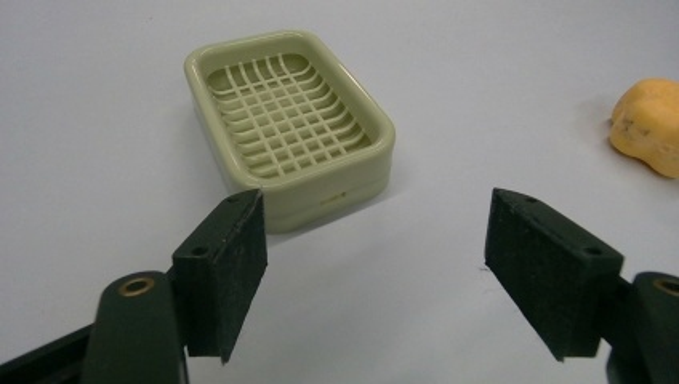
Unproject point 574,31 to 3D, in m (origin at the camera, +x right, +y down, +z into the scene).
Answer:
(0.214, -0.147, 0.315)

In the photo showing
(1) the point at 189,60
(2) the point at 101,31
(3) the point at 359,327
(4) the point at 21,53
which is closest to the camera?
(3) the point at 359,327

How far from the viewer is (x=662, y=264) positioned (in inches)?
6.78

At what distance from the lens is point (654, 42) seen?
30.9cm

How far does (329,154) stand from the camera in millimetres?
182

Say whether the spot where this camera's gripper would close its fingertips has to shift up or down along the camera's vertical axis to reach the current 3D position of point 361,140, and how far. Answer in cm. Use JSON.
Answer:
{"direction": "up", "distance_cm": 3.6}

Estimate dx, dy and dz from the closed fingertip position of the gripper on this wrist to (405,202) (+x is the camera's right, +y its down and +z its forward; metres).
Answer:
(0.026, -0.002, 0.072)

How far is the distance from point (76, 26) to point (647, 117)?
401 millimetres

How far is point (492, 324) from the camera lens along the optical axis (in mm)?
149

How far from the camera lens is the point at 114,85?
23.1 centimetres

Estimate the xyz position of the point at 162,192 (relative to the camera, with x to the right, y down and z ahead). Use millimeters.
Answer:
(-92, 0, 181)

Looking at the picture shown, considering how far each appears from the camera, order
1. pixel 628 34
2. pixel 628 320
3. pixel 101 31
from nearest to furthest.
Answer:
pixel 628 320
pixel 101 31
pixel 628 34

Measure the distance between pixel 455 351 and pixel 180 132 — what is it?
0.188 m

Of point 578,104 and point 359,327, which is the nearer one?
point 359,327

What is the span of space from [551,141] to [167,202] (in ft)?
0.761

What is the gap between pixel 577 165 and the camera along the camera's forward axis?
0.211m

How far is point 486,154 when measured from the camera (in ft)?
0.696

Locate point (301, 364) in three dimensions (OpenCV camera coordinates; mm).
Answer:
(-15, 67, 135)

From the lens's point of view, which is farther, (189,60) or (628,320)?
(189,60)

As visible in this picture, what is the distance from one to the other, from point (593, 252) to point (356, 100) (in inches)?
5.58

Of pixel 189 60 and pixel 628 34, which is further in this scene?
pixel 628 34

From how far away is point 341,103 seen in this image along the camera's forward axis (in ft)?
0.661

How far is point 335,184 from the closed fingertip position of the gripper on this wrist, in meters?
0.052

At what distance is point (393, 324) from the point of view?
14.7 cm

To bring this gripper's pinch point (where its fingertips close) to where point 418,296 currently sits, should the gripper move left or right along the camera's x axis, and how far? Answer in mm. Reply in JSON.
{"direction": "right", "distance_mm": 26}

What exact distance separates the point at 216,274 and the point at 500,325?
0.130m

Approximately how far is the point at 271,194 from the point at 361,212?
0.052 meters
